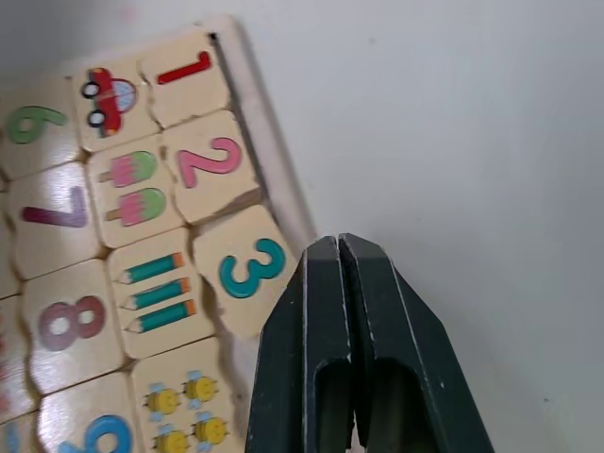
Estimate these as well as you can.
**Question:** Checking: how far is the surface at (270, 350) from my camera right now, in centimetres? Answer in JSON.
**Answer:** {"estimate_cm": 6.3}

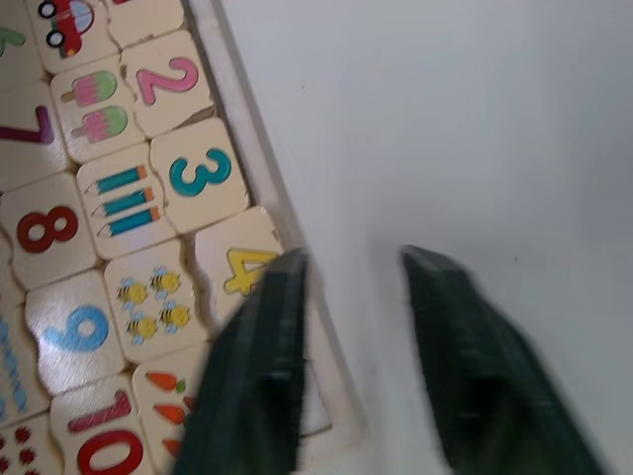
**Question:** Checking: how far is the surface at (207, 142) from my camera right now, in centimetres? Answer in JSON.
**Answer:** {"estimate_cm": 14.0}

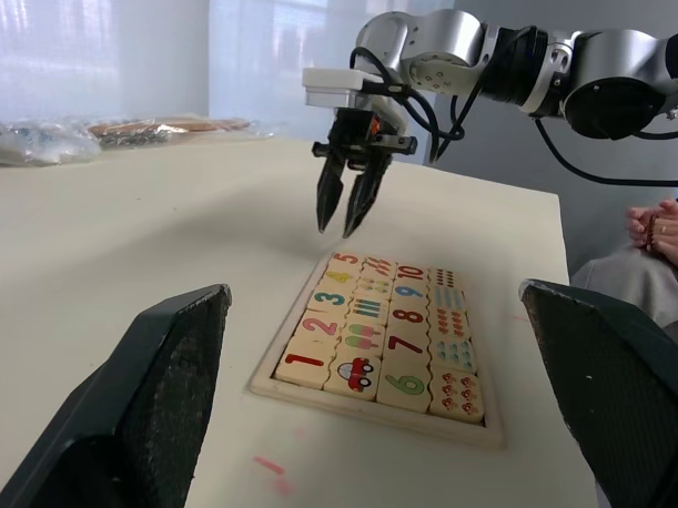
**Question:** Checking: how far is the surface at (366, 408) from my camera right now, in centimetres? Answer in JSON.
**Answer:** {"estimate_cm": 23.5}

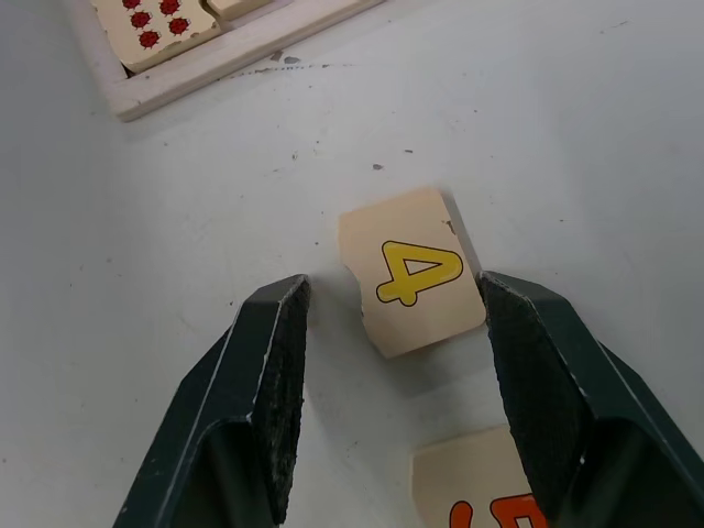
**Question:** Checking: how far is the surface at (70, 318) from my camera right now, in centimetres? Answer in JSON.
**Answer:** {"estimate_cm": 10.1}

